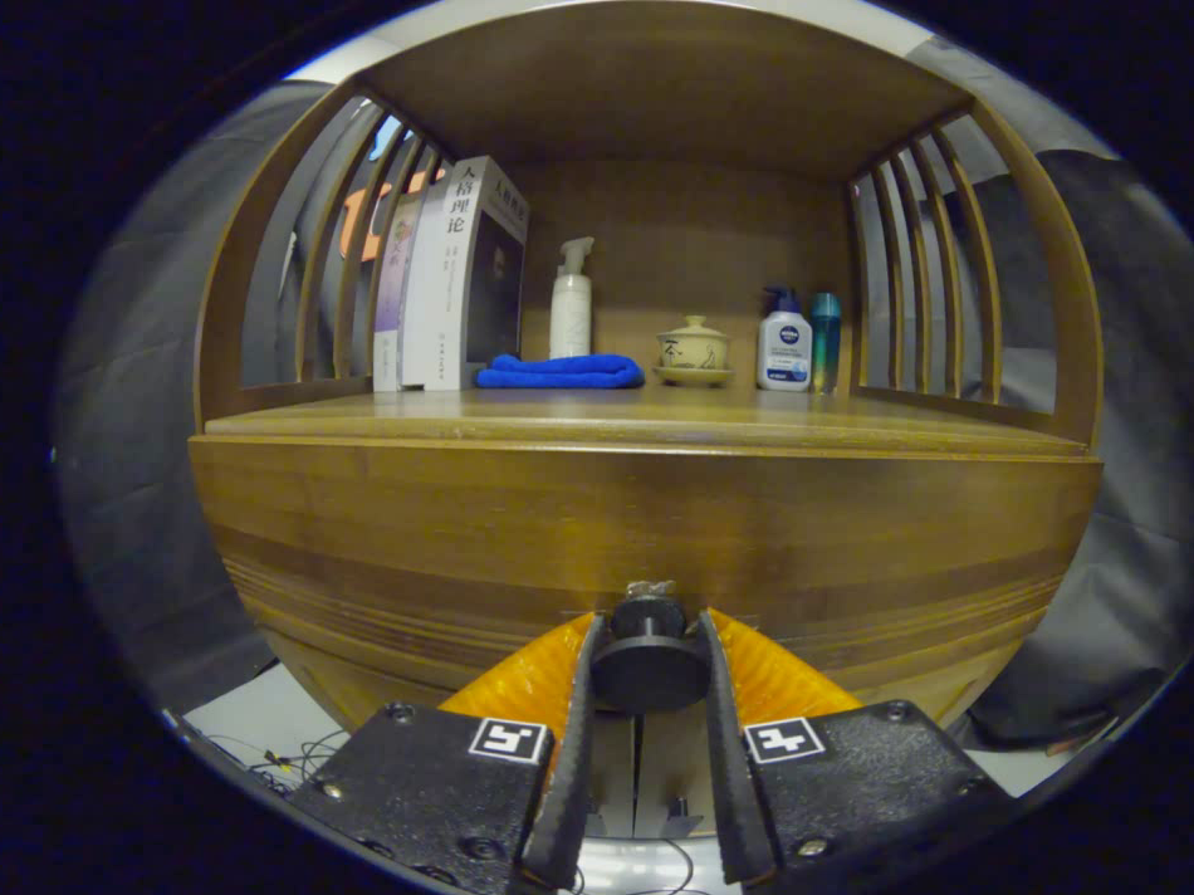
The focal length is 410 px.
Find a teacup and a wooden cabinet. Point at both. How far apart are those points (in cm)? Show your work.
Teacup: at (694, 346), depth: about 48.7 cm
Wooden cabinet: at (646, 528), depth: about 14.0 cm
Gap in the image plane: about 19.5 cm
Depth gap = 48.7 - 14.0 = 34.7 cm
Total distance = sqrt(gap in the image plane^2 + depth gap^2) = sqrt(19.5^2 + 34.7^2) = 39.8 cm
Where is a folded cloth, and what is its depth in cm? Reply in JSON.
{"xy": [561, 371], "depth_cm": 43.7}
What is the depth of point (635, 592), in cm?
14.3
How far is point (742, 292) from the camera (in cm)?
55.9
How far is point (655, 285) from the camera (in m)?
0.56
